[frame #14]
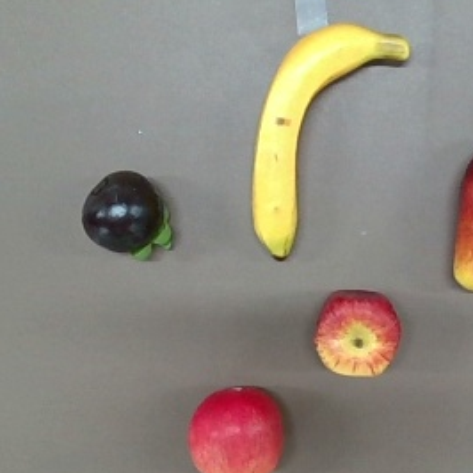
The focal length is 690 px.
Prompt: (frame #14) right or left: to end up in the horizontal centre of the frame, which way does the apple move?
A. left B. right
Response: A.

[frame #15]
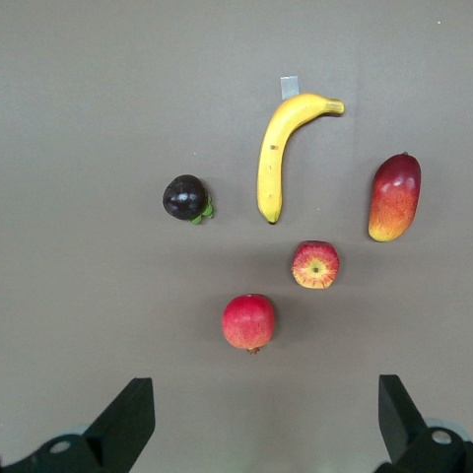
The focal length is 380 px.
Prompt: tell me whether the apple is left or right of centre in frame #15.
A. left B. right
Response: B.

